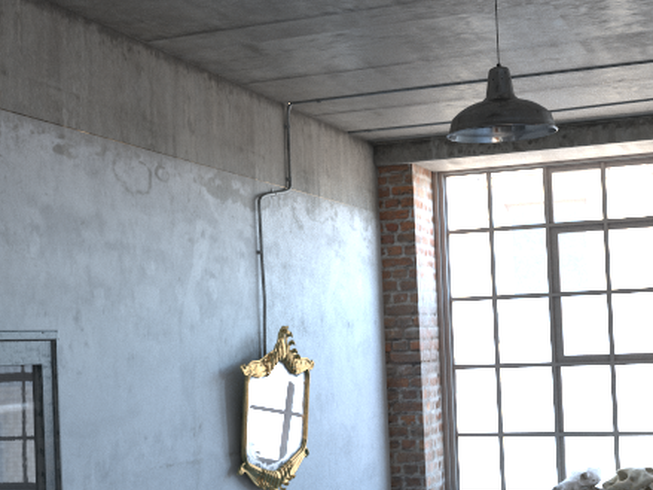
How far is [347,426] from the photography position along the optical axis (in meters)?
10.2

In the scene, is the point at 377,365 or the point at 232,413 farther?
the point at 377,365

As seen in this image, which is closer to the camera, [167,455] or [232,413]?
[167,455]

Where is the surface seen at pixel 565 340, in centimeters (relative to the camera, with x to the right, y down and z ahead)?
(205, 83, 1160)

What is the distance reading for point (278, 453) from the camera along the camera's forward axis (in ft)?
28.2

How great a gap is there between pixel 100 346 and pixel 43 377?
5.43 feet

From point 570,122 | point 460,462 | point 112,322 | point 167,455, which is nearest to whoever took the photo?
point 112,322

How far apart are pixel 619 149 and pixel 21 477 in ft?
24.5

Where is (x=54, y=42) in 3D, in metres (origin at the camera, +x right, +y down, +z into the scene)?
(-1.30, -0.97, 6.27)

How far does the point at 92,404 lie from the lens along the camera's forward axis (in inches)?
251

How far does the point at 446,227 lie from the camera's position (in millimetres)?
11960

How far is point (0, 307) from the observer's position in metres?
5.66

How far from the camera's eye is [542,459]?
38.1ft

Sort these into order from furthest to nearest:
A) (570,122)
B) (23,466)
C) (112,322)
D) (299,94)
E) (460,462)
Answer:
1. (460,462)
2. (570,122)
3. (299,94)
4. (112,322)
5. (23,466)

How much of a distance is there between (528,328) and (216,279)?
4.50 meters

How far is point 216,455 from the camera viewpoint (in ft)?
25.5

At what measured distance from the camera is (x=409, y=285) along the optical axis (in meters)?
11.3

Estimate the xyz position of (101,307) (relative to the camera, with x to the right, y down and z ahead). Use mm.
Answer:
(-1126, 313, 6541)

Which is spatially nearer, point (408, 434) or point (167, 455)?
point (167, 455)

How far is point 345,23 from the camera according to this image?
708 cm

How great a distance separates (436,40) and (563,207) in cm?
437

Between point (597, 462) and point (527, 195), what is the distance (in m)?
2.37

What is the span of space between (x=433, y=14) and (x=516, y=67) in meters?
1.65
